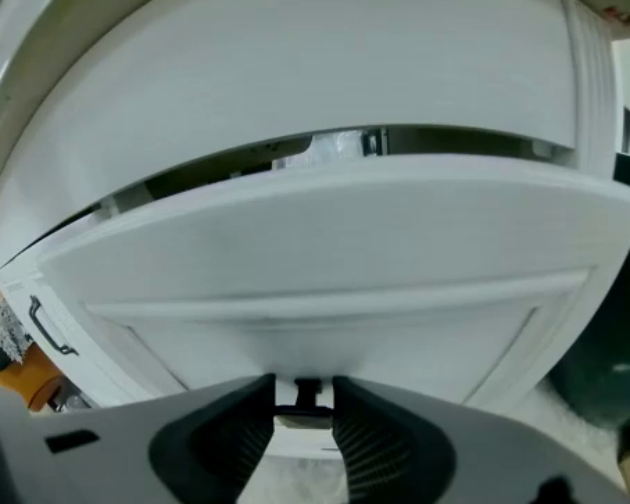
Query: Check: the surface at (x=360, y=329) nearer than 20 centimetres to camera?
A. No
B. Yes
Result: B
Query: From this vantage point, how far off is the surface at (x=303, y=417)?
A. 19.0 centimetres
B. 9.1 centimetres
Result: B
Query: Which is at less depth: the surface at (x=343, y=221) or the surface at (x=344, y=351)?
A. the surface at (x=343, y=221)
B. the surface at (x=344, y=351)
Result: A
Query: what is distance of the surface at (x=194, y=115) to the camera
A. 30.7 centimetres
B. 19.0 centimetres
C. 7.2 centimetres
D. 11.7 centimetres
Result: C
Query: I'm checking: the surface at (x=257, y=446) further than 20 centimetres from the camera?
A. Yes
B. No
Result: B
